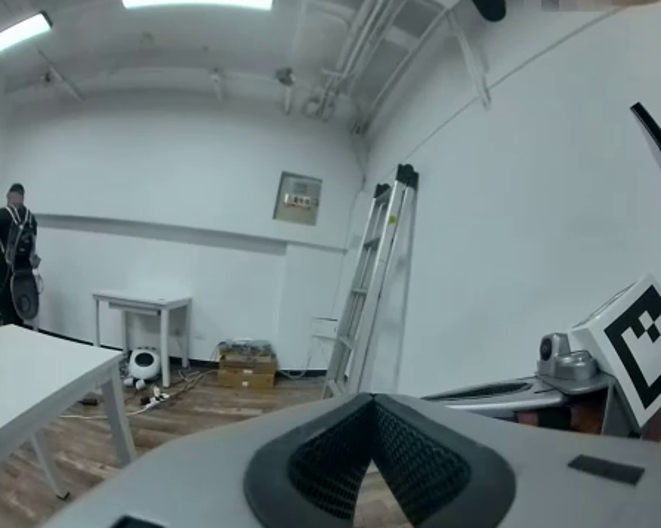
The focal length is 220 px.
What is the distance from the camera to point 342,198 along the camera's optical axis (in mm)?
2576

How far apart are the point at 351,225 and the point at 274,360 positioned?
5.521ft

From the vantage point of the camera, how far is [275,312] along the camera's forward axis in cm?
241.9

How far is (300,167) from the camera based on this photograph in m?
2.502

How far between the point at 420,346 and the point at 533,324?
68.9cm

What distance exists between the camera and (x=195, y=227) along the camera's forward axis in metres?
2.238

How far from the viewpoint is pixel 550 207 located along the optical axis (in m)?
0.559

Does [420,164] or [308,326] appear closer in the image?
[420,164]

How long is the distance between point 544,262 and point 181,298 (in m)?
2.850

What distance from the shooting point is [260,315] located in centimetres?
239.0

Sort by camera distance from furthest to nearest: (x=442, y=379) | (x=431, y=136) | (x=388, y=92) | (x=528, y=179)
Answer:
1. (x=388, y=92)
2. (x=431, y=136)
3. (x=442, y=379)
4. (x=528, y=179)

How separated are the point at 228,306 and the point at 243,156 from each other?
163.9cm

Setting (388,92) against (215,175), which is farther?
(215,175)

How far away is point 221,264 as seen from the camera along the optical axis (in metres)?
2.338

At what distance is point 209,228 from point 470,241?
2.362 metres

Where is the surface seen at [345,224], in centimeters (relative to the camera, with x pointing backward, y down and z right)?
(-256.4, -46.1, 16.4)

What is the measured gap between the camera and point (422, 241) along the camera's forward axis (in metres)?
1.314

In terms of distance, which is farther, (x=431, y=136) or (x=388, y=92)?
(x=388, y=92)

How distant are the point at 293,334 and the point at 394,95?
270.4 centimetres

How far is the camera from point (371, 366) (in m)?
1.254

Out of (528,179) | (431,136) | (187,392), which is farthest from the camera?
(187,392)

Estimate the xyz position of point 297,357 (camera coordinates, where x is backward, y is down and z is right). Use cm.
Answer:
(-238.3, 102.9, -38.3)

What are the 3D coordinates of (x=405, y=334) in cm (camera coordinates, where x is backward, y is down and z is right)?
(-134.3, 46.1, 48.2)
